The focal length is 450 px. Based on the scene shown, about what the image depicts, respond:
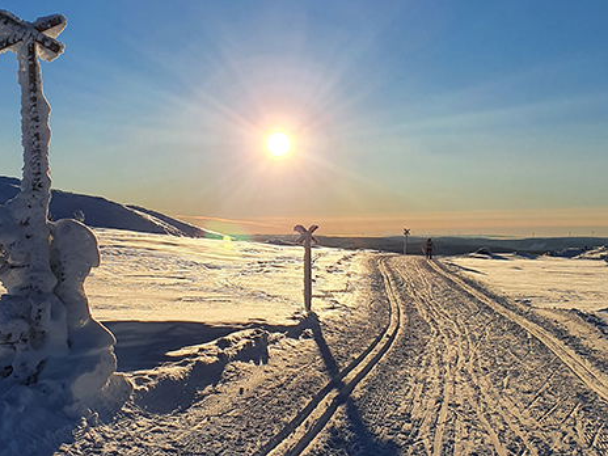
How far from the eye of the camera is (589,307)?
18458 millimetres

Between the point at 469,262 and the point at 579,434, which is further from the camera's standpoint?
the point at 469,262

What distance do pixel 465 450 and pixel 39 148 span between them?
7410 millimetres

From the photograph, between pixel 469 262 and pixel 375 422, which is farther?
pixel 469 262

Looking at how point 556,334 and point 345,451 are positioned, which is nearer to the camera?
point 345,451

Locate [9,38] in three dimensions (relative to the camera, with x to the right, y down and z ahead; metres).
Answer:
(-4.44, -2.86, 6.42)

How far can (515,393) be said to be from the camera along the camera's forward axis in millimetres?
8289

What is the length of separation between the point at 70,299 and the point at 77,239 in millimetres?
961

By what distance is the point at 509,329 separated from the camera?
13.9 meters

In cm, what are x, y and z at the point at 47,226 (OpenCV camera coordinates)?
(-397, -3, 665)

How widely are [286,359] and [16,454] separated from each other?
19.3 ft

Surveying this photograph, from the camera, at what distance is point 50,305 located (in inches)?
246

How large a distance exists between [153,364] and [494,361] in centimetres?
727

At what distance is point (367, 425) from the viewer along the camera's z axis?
6678 mm

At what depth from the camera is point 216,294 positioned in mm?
19356

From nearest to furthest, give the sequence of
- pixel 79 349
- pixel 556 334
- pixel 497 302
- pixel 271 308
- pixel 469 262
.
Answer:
pixel 79 349 < pixel 556 334 < pixel 271 308 < pixel 497 302 < pixel 469 262

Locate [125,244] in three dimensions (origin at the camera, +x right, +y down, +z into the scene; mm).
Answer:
(-12841, 1191, 31351)

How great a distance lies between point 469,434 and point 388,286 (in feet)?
59.0

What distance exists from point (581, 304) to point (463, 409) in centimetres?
1429

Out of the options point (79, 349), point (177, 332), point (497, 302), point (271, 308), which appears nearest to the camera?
point (79, 349)

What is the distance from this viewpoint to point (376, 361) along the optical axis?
10046 millimetres

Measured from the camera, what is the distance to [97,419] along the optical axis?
592cm

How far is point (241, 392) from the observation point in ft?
25.2
